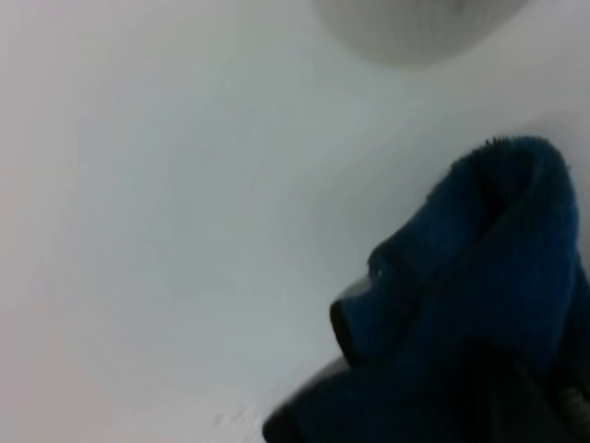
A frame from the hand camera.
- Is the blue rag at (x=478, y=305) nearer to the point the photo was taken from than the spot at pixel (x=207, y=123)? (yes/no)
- yes
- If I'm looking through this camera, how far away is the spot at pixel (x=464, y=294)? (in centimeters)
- 11.4 centimeters
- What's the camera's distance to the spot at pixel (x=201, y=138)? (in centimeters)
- 15.1 centimeters
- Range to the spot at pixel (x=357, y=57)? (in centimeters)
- 14.7 centimeters
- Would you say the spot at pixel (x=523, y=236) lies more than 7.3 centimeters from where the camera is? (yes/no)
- yes
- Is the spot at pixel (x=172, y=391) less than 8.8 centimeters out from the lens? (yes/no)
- no
